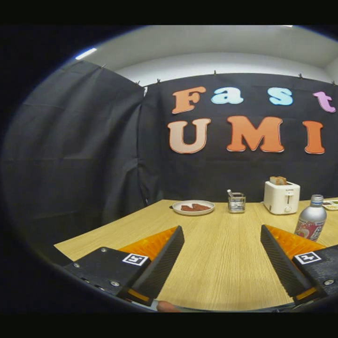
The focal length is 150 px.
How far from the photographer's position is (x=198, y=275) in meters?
0.239

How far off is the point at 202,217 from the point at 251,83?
0.904m

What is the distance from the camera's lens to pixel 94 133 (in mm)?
803

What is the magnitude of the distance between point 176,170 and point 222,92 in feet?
2.014

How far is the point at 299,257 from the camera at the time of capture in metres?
0.049

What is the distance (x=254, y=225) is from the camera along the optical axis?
426 millimetres

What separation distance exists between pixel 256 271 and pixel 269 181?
21.56 inches

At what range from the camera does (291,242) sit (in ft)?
0.248

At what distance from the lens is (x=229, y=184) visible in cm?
78.0

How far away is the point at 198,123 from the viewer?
2.797 feet

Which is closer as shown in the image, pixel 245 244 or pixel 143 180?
pixel 245 244

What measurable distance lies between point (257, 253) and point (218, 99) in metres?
0.887

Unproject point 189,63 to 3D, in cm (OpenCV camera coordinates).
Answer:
(7.0, -96.3, 94.4)

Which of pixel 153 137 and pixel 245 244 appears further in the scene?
pixel 153 137

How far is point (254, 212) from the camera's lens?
21.26 inches

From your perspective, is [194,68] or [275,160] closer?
[275,160]

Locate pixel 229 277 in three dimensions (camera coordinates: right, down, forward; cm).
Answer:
(9.7, 24.6, 21.3)

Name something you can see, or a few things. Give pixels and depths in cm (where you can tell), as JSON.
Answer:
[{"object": "bottle", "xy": [311, 219], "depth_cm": 18.5}, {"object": "bright ceiling strip", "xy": [85, 53]}, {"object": "wooden table", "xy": [217, 263], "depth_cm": 27.5}]
